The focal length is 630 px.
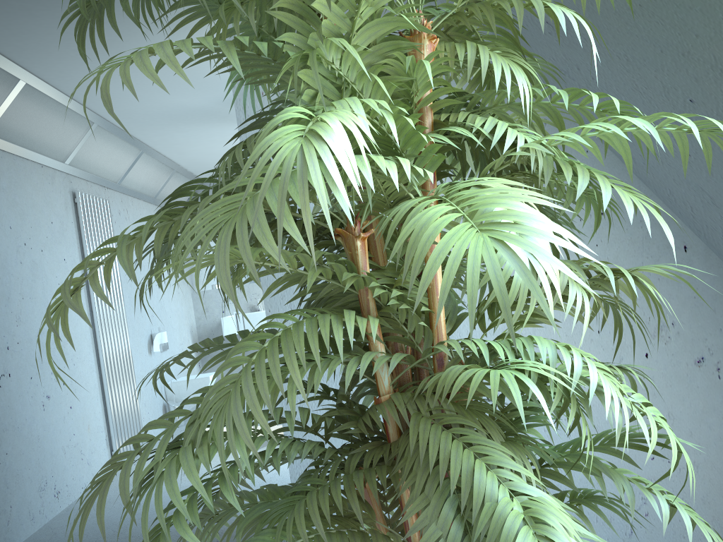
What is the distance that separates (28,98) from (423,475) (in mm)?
1911

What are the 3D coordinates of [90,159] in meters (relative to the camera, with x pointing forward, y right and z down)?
(2.06, -0.89, -0.37)

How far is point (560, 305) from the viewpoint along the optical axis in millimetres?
969

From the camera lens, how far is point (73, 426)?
2.05 meters

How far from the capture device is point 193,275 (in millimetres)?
2055

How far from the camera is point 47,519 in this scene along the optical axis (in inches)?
80.5

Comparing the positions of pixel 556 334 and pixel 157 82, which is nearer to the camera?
pixel 157 82

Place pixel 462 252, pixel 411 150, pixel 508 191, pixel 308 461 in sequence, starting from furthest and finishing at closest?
pixel 308 461, pixel 411 150, pixel 508 191, pixel 462 252

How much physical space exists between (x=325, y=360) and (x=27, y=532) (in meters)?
1.72

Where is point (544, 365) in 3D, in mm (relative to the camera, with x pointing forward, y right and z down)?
(749, 218, 114)

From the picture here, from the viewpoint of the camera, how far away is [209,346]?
1.03 meters

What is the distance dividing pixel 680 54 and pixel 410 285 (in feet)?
4.02

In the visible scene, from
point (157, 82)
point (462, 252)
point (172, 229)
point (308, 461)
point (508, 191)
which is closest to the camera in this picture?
point (462, 252)

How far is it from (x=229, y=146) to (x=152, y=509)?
121cm

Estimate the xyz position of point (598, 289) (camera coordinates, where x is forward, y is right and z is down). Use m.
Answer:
(0.95, 0.36, 0.03)

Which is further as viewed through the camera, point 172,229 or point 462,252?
point 172,229

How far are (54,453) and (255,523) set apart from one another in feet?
4.26

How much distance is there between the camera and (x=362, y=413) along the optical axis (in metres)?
1.02

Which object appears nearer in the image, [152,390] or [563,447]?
[563,447]

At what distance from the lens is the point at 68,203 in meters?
2.05

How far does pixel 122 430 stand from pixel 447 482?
5.14ft

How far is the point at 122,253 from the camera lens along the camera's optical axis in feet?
2.74

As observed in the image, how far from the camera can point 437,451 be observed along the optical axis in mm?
784
